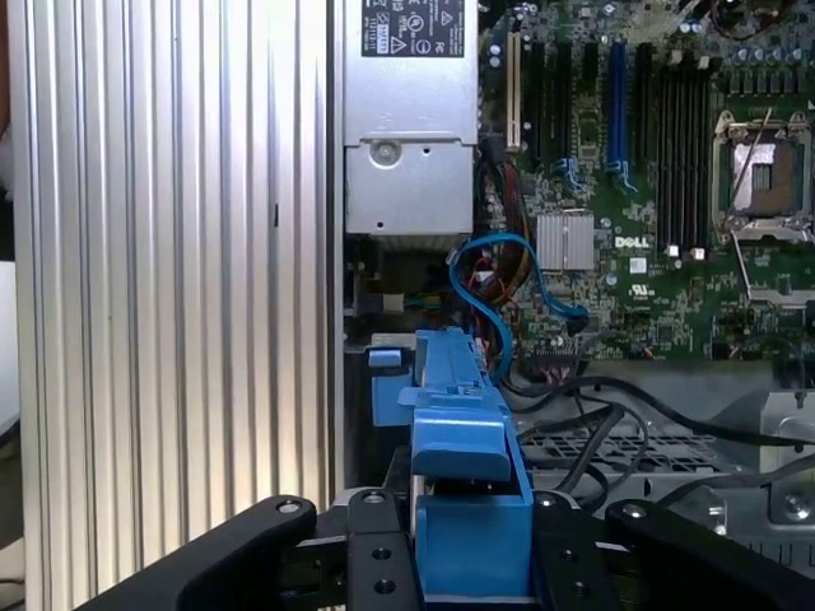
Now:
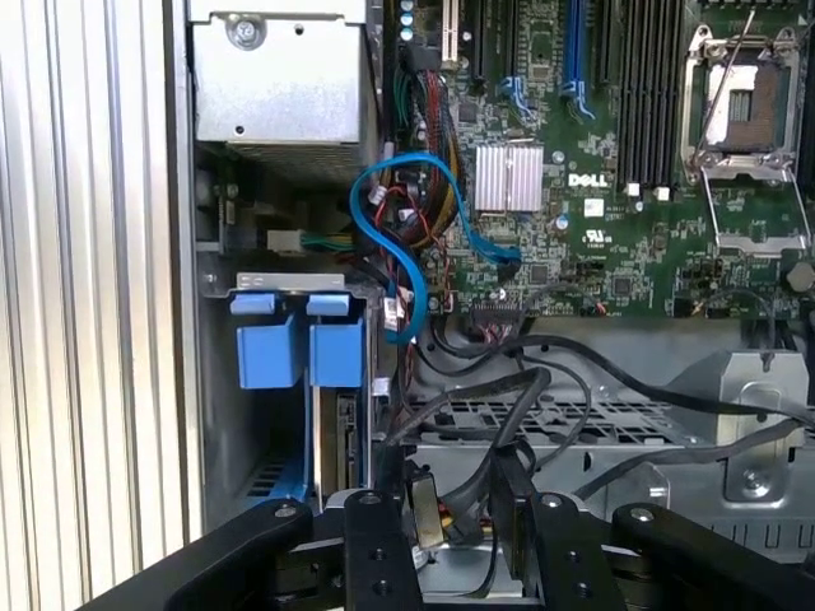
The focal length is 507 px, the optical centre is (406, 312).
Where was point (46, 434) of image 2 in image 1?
[159, 467]
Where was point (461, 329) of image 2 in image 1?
[522, 371]
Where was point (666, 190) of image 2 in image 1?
[701, 250]
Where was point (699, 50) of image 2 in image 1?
[724, 132]
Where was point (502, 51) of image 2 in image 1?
[556, 136]
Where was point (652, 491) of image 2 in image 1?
[711, 510]
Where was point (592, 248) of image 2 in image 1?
[638, 300]
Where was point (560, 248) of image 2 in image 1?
[610, 301]
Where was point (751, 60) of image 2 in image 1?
[769, 139]
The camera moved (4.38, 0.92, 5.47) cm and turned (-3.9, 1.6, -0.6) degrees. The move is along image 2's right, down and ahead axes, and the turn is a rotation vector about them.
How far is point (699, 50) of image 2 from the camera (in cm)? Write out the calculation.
Same point in image 1: (724, 132)
Lens distortion: small
With the camera's turn undone = (724, 132) rotated by (3.9, -1.6, 0.6) degrees = (715, 99)
Disparity in y = 99 - 50 = 49 px
Pixels from centre = 99 - 312 = -213 px
Depth = (focal length * move down - pixels from centre * move ahead) / disparity = (507 * 0.92 - (-213) * 5.47) / 49 = (466.44 - (-1165.11)) / 49 = 1631.55 / 49 = 33.3 cm
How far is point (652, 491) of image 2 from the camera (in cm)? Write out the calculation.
Same point in image 1: (711, 510)
Lens distortion: small
With the camera's turn undone = (711, 510) rotated by (3.9, -1.6, 0.6) degrees = (683, 471)
Disparity in x = 683 - 652 = 31 px
Pixels from centre = 683 - 406 = 277 px
Depth = (focal length * move right - pixels from centre * move ahead) / disparity = (507 * 4.38 - 277 * 5.47) / 31 = (2220.66 - 1515.19) / 31 = 705.47 / 31 = 22.8 cm
